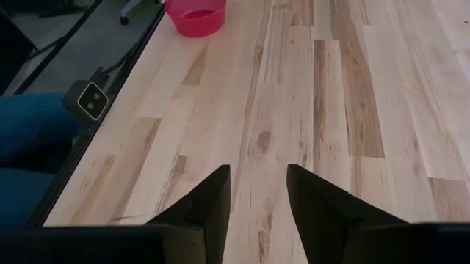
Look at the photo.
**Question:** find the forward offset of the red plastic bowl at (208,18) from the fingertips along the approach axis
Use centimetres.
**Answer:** 39 centimetres

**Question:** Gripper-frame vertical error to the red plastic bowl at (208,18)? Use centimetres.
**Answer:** Up by 10 centimetres

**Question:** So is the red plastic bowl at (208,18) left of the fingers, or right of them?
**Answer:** Left

